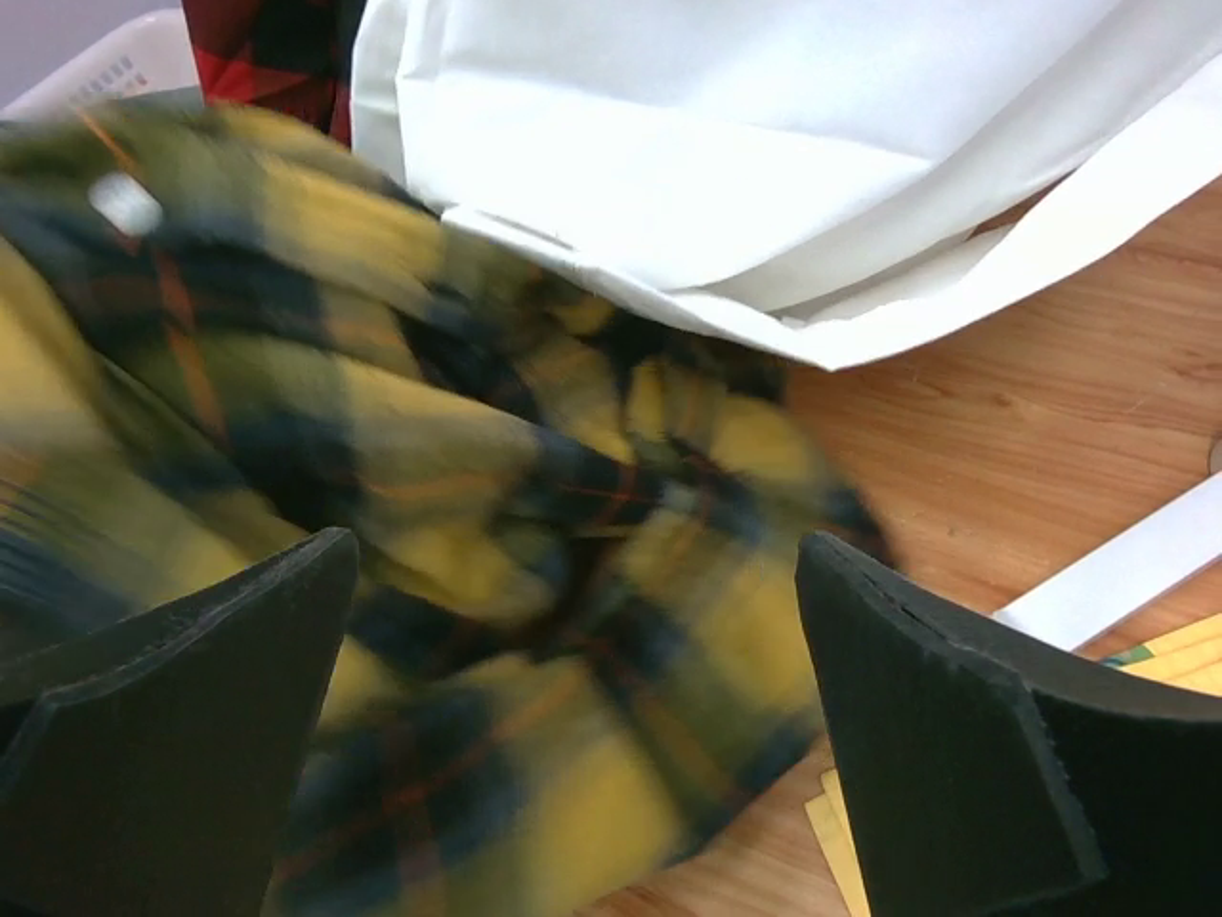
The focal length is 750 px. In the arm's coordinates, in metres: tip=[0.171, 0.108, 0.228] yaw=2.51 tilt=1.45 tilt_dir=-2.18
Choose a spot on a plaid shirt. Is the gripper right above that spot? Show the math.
Plaid shirt: at (277, 56)
Going straight down, the gripper lands at: (662, 764)
Error right in the image ≈ -0.162 m
Error up in the image ≈ 0.292 m
Image right, in the arm's axes = (cos(yaw), sin(yaw)) = (cos(2.51), sin(2.51)) = (-0.807, 0.590)
Image up, in the arm's axes = (-sin(yaw), cos(yaw)) = (-0.590, -0.807)
Move = error right × image right + error up × image up = -0.162 × (-0.807, 0.590) + 0.292 × (-0.590, -0.807) = (-0.042, -0.331) m
Goal = tip + move = (0.171, 0.108) + (-0.042, -0.331) = (0.129, -0.223) m
Distance to move = √((-0.042)² + (-0.331)²) = 0.334 m
Lined up (within 0.02 m)? 0.334 ≥ 0.02, so no
